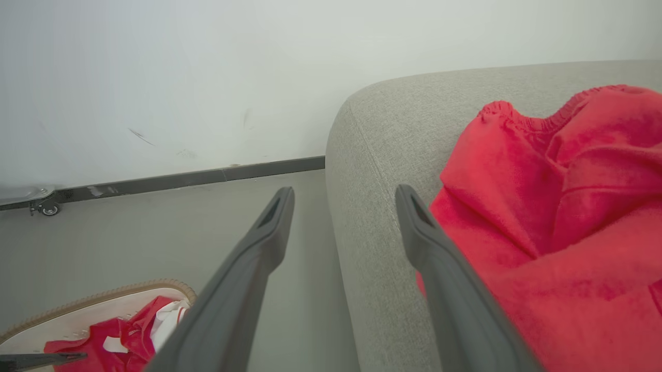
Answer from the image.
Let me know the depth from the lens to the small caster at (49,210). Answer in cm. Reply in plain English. Looking through the camera, the small caster at (49,210) is about 70.9 cm away.
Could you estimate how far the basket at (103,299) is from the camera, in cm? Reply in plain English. In this image, the depth of the basket at (103,299) is roughly 37.9 cm.
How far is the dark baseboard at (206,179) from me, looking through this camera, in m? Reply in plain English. The dark baseboard at (206,179) lies at roughly 0.779 m from the camera.
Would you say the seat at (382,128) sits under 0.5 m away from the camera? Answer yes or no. yes
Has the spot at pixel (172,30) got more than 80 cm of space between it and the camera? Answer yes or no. no
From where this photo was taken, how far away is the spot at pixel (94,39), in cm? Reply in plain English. In camera coordinates, the spot at pixel (94,39) has a depth of 49.8 cm.
